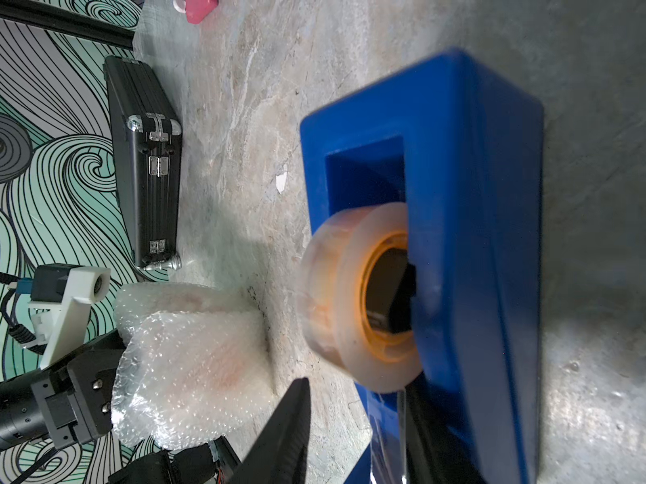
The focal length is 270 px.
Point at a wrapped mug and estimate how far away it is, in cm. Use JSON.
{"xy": [223, 369], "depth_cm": 23.7}
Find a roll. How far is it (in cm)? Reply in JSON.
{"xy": [331, 293], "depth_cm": 6.6}
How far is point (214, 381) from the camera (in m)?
0.231
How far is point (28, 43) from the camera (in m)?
0.518
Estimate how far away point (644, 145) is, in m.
0.085
